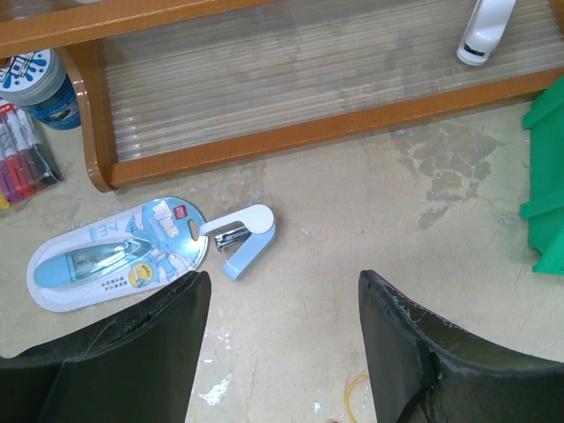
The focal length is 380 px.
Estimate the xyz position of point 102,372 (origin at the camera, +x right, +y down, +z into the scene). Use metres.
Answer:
(-0.032, 0.029, 0.070)

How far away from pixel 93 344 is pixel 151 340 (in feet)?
0.054

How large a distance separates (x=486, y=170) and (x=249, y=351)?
0.908 ft

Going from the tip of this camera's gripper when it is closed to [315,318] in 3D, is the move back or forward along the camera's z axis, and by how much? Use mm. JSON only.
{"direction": "forward", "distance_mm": 186}

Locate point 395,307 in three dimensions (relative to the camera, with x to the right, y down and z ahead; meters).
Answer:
(0.031, 0.026, 0.100)

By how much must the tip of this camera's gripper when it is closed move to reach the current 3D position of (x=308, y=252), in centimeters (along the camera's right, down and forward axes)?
(2.5, 1.1, 19.8)

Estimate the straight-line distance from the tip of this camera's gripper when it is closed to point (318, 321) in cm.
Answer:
20.1

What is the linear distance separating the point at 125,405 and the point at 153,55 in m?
0.391

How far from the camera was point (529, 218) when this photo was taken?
13.13 inches

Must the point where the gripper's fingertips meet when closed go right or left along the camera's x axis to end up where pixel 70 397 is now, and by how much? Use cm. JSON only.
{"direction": "left", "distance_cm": 3.3}

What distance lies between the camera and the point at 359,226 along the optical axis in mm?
348

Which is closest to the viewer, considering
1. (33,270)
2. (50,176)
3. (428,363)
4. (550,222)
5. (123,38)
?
(428,363)

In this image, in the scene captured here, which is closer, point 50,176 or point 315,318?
point 315,318

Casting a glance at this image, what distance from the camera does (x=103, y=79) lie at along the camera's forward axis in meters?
0.388

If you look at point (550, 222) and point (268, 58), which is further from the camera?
point (268, 58)

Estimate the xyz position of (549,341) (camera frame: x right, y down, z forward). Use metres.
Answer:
(0.235, 0.114, 0.315)

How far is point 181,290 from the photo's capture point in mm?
117

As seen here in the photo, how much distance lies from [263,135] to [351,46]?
0.456ft

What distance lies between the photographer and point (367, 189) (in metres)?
0.355

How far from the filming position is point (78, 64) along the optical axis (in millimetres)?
343

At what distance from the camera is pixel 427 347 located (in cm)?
7.3

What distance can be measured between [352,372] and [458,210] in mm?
176

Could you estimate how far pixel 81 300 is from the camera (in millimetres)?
347

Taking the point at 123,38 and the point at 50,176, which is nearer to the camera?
the point at 50,176

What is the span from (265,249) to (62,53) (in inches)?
9.55

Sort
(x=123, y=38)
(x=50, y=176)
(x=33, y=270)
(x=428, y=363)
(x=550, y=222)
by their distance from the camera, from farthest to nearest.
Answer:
(x=123, y=38), (x=50, y=176), (x=33, y=270), (x=550, y=222), (x=428, y=363)

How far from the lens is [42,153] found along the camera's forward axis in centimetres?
37.4
